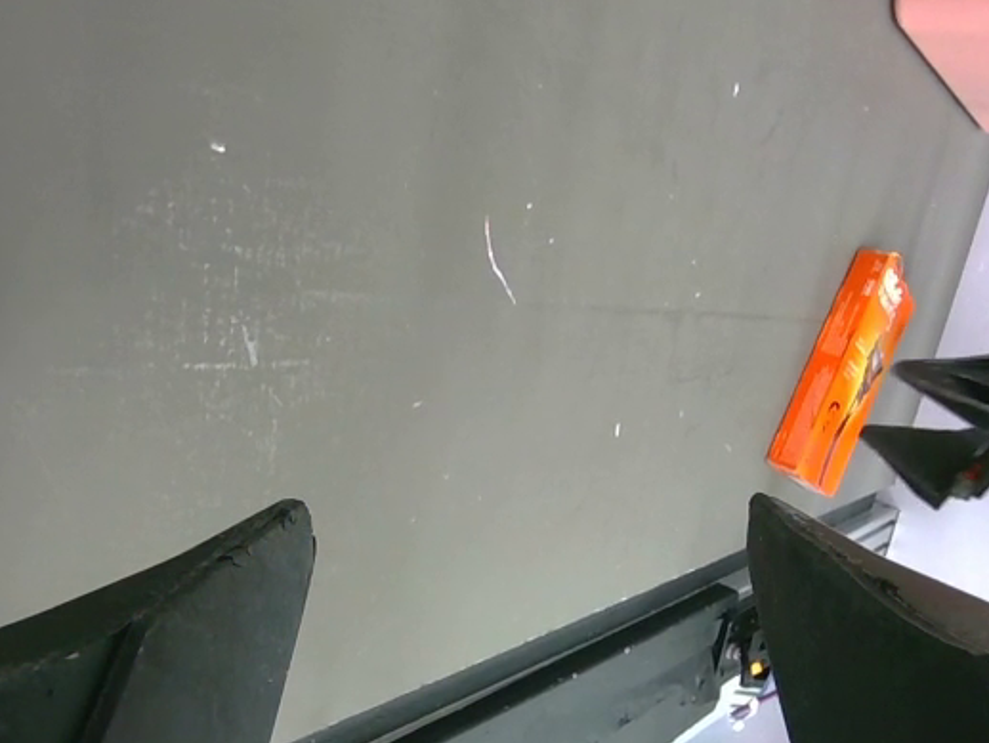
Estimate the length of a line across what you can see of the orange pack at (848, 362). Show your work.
Actual size ~ 18.6 cm
Edge pixels: (798, 480), (896, 252)
Size in pixels = sqrt((896 - 798)**2 + (480 - 252)**2) = 248 px
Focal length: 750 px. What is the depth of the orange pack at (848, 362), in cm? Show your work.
Distance = focal length * actual size / size in pixels = 750 * 18.6 / 248 = 56.3 cm
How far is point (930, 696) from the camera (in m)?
0.080
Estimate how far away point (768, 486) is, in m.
0.578
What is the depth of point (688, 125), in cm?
36.3
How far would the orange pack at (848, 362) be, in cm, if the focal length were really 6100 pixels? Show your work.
Distance = focal length * actual size / size in pixels = 6100 * 18.6 / 248 = 457.5 cm
